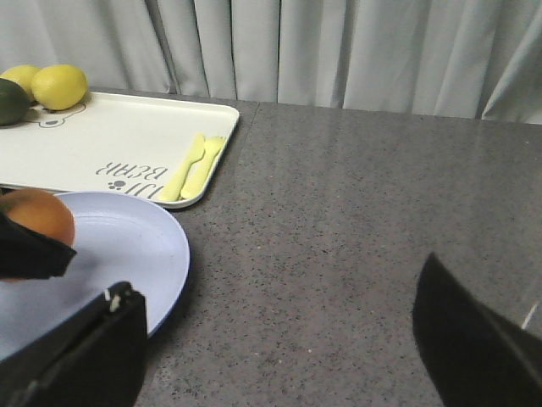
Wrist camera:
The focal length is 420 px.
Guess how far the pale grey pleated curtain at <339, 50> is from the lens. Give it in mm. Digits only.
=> 650
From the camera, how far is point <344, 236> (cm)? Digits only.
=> 44.3
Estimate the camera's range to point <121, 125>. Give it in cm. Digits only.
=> 62.6
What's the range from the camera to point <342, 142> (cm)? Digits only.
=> 60.9
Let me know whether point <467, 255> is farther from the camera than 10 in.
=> Yes
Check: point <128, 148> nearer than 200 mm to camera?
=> No
